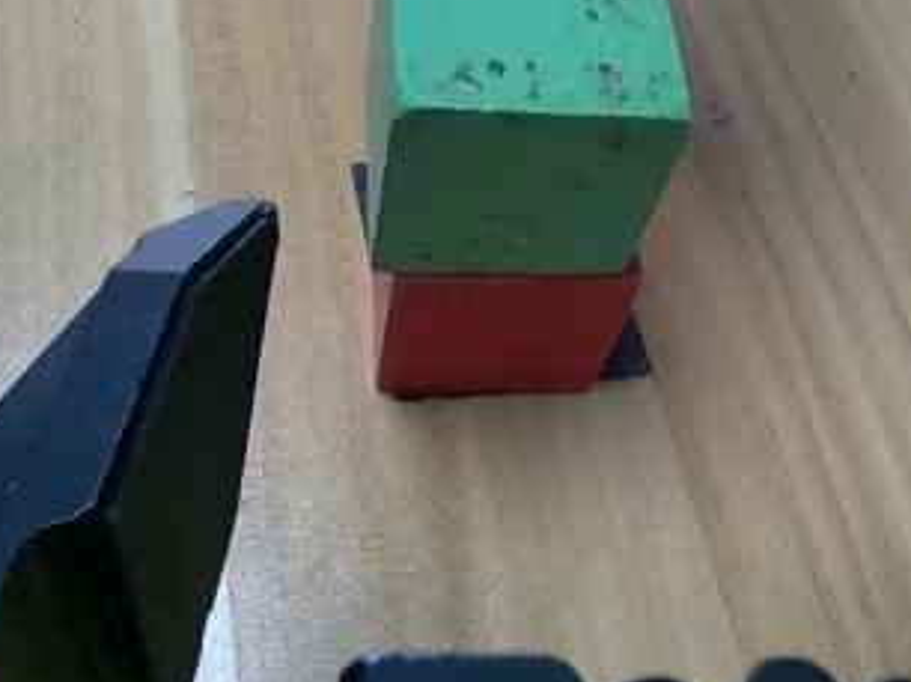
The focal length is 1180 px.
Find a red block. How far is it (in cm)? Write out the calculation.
Location: (501, 329)
Edge pixels: (377, 338), (624, 326)
Size in pixels = √((624 - 377)² + (338 - 326)²) = 247 px
True size ≈ 4.1 cm
Distance from the camera = focal length × true size / size in pixels = 1180 × 4.1 / 247 = 19.6 cm
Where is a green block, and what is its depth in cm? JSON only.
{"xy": [519, 84], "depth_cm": 15.3}
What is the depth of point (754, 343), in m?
0.232
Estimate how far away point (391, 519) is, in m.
0.198
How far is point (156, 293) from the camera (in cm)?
9.8
